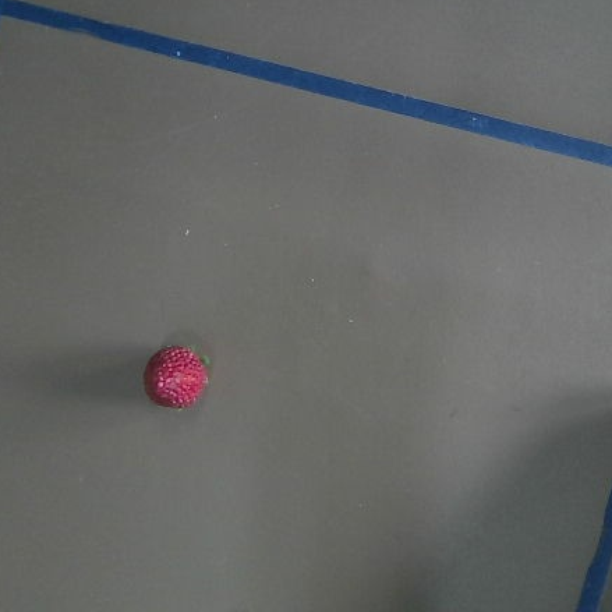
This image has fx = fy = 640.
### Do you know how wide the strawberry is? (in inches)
1.2

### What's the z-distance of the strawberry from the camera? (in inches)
12.7

